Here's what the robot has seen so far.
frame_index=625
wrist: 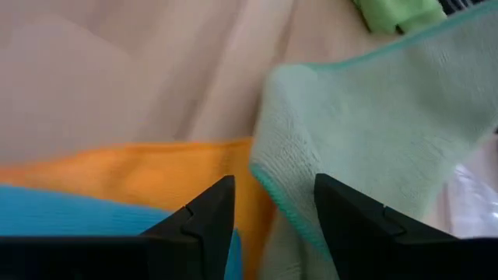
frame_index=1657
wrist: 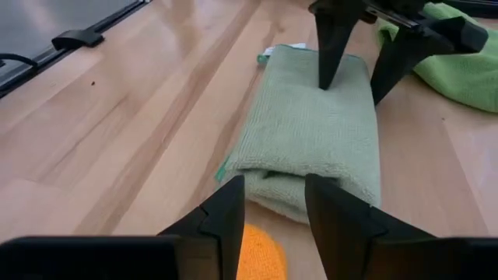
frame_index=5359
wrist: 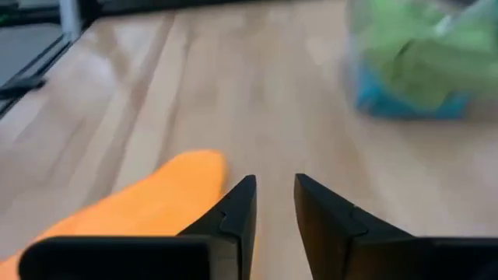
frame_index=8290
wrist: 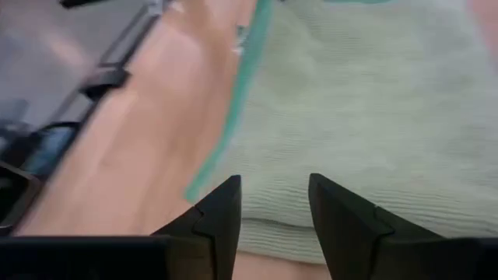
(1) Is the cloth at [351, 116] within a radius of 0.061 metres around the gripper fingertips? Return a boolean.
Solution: False
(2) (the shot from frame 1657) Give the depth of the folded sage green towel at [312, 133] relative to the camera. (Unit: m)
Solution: 0.181 metres
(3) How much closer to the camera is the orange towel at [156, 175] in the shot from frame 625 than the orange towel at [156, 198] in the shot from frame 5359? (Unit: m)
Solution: 0.085 metres
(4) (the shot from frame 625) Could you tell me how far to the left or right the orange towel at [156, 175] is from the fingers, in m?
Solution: Left by 0.058 metres
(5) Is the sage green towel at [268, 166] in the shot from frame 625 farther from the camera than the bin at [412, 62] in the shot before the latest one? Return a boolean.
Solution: False
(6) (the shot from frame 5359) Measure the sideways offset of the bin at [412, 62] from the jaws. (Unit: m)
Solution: Right by 0.133 metres
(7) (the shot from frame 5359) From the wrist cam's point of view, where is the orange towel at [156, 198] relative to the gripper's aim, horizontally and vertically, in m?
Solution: Left by 0.090 metres and down by 0.063 metres
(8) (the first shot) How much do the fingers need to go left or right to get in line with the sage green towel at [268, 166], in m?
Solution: Left by 0.002 metres
